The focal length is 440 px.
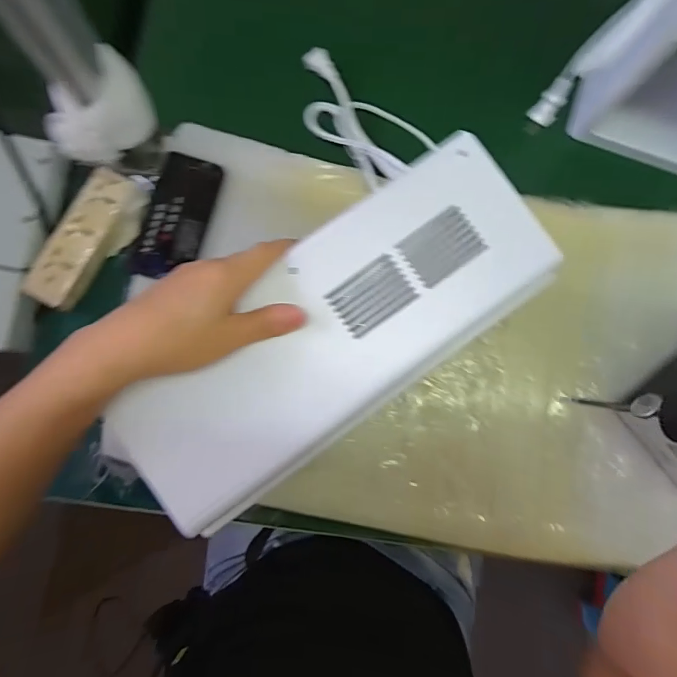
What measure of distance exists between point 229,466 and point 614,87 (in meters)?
0.587

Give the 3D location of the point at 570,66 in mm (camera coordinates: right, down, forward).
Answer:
(234, -274, 452)

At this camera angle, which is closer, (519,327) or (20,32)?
(20,32)

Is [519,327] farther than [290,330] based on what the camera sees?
Yes

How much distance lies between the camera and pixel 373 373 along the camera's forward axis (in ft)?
1.077

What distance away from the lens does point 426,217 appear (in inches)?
13.16

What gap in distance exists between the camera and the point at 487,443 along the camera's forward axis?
1.692ft

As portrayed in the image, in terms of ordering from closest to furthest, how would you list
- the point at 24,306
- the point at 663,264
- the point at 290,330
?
the point at 290,330 < the point at 24,306 < the point at 663,264

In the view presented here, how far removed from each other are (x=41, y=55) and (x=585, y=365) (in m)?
0.631

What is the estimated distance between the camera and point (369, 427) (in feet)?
1.649

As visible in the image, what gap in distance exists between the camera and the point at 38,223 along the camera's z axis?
0.496 metres

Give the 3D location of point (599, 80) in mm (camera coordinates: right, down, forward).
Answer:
(310, -307, 535)

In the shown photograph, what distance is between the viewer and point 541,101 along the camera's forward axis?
47.8 centimetres

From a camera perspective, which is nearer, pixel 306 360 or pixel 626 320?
pixel 306 360

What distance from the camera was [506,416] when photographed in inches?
20.58

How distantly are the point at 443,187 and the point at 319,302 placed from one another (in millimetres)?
130

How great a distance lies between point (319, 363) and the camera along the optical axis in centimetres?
32.3

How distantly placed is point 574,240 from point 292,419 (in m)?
0.433

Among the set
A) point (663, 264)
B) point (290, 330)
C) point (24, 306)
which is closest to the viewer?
point (290, 330)

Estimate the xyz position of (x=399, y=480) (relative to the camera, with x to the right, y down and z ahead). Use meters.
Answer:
(0.070, 0.162, 0.505)

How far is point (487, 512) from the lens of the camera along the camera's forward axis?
50.4cm

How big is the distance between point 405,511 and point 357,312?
0.932 feet

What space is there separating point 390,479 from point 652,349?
1.173 ft
